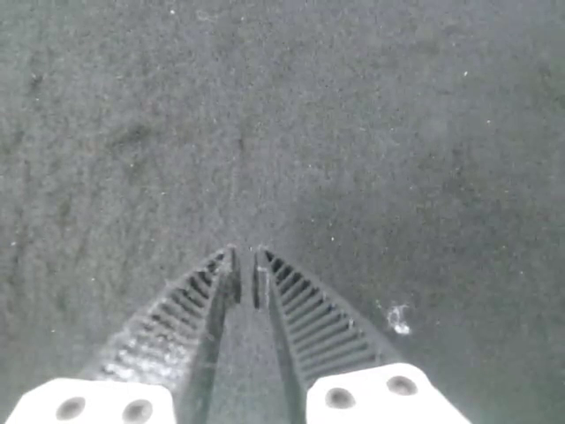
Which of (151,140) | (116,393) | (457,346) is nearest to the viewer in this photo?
(116,393)

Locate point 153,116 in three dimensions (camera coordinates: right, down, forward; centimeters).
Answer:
(-5.2, -3.8, 16.8)

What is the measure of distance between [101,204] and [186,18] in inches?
3.40

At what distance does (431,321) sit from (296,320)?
71mm

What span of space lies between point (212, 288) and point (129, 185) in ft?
0.261

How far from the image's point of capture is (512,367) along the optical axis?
0.139 meters

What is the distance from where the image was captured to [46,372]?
159 mm

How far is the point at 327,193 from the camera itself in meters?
0.155

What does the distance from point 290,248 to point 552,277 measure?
0.093 metres

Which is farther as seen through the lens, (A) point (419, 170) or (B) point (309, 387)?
(A) point (419, 170)

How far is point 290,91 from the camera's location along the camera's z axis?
0.532 feet

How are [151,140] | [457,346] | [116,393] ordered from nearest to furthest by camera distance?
[116,393], [457,346], [151,140]

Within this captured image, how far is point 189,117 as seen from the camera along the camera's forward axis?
0.166 m

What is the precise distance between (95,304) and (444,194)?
14.1 centimetres

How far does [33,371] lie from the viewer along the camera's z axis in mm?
159

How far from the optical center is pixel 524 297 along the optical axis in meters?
0.142

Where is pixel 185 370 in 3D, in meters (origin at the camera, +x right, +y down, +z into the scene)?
(-0.018, 0.033, 0.081)

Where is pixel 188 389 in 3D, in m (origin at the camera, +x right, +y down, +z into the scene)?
(-0.018, 0.036, 0.080)

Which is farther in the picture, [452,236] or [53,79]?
[53,79]

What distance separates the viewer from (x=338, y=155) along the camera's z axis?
156mm

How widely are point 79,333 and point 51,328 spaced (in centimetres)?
1.2

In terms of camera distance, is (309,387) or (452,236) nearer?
(309,387)

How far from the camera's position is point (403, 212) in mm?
151
